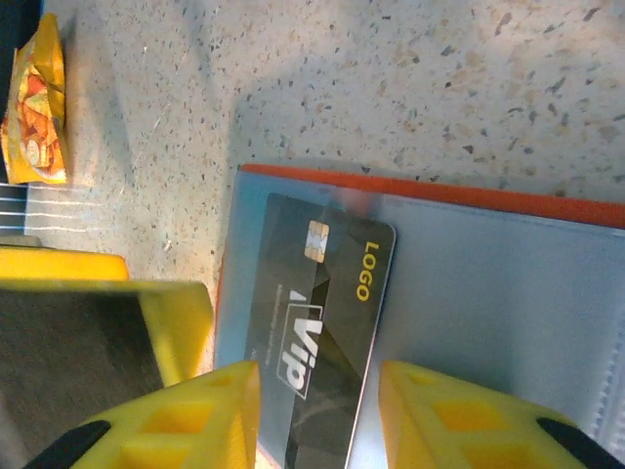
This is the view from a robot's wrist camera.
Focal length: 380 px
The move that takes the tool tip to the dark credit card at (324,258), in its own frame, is 0.1 inches to the right, 0.7 inches up and 1.2 inches forward.
